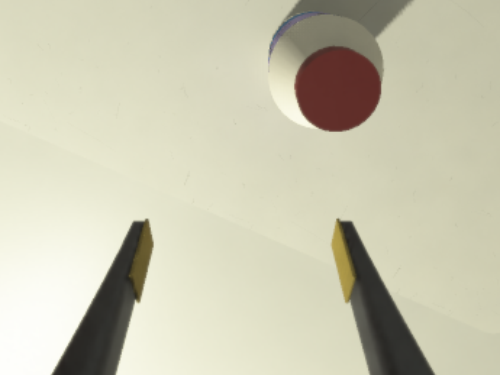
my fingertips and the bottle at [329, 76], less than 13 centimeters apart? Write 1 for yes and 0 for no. 1
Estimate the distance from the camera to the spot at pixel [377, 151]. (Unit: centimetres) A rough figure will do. 26 centimeters
